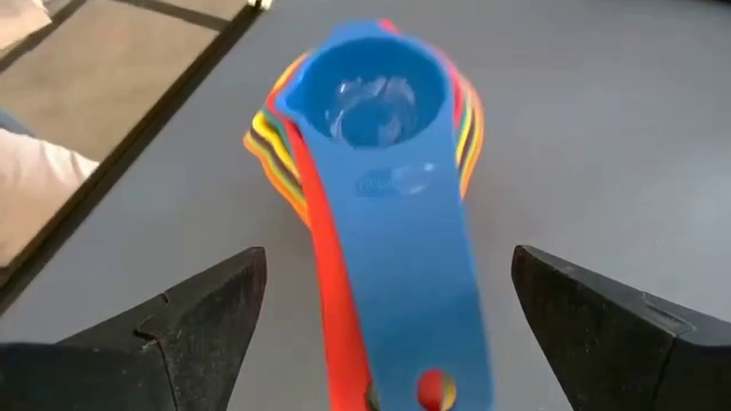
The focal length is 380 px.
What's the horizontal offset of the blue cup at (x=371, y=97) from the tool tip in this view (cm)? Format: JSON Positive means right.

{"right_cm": -0.8}

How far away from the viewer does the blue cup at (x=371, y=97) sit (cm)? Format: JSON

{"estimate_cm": 12.1}

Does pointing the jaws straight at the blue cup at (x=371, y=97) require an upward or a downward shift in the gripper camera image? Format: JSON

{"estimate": "up"}

